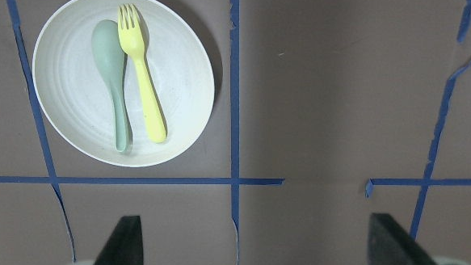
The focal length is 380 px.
Query: What's the forward offset of the fork @ column 129, row 31 from the fingertips along the tool axis? Give it in m. No need to be exact. Leave out the unit.
Result: 0.26
Query: How far ahead of the fingertips, in the direction they point, is the plate @ column 72, row 94? Give it in m. No need to be exact. Leave out the unit.
Result: 0.29
Query: Identify whether the plate @ column 72, row 94 is left or right of the gripper in the image.
Result: left
